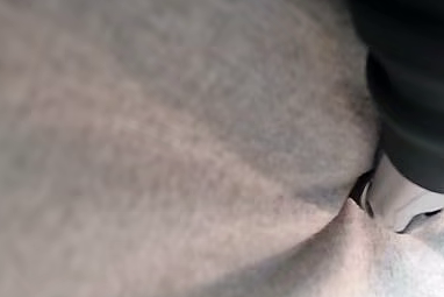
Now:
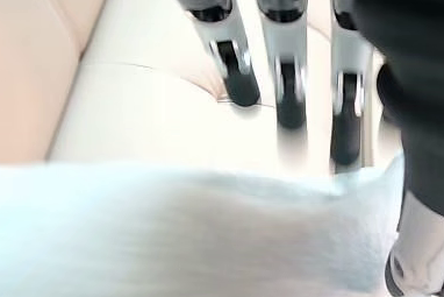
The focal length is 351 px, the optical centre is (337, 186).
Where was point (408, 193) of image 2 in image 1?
on the gripper
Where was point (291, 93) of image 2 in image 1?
moved
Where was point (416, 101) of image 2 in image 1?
on the gripper
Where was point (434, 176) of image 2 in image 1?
on the gripper
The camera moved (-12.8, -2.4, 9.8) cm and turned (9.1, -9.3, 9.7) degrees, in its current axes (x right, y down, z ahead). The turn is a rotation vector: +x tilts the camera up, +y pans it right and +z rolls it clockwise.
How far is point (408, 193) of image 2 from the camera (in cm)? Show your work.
In image 1: it moves with the camera, so can't triangulate
Depth ≈ 8.7 cm
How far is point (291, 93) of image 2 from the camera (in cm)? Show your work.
In image 1: it moved, so can't triangulate
Depth ≈ 16.9 cm
